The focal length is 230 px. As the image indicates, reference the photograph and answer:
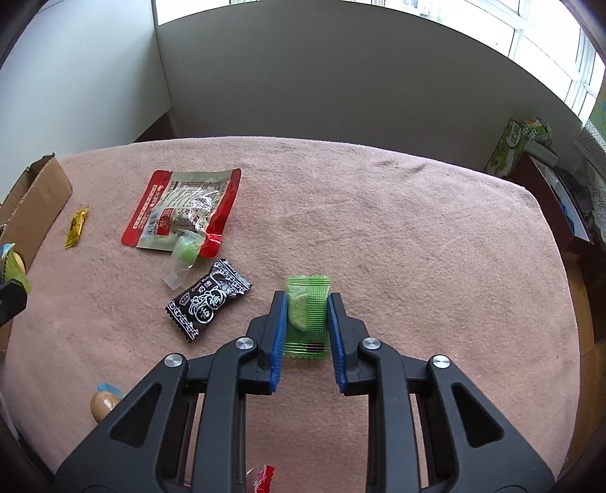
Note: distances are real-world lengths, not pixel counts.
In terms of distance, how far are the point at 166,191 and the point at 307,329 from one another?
0.16m

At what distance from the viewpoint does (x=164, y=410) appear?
4.2cm

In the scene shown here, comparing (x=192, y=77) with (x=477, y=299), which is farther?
(x=192, y=77)

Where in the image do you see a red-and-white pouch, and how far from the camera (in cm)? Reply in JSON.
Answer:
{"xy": [181, 209], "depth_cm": 15.2}

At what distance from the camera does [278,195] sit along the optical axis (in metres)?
0.18

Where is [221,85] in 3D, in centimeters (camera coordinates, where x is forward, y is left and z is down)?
(55.7, 24.8, -45.8)

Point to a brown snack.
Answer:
(102, 404)

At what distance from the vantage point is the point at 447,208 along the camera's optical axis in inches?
6.95

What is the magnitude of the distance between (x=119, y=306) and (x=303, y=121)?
26.16 inches

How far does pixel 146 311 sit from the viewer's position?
0.12 metres

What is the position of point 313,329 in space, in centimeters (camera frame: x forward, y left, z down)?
(11.4, -0.5, 4.7)

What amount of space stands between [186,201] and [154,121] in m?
0.67

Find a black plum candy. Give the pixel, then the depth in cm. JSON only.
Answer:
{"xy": [208, 299], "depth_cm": 12.1}

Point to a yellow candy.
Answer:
(77, 226)

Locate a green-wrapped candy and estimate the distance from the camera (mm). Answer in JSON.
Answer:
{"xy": [306, 314], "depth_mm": 116}

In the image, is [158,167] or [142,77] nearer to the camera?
[158,167]

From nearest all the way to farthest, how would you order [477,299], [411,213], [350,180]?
[477,299], [411,213], [350,180]

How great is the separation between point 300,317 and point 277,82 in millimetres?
641

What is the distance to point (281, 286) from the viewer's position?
137 millimetres

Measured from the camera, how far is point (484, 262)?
0.14 metres

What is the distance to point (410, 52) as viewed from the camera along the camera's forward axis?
40.3 centimetres

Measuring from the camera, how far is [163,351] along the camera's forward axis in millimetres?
109

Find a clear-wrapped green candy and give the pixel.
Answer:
(186,254)
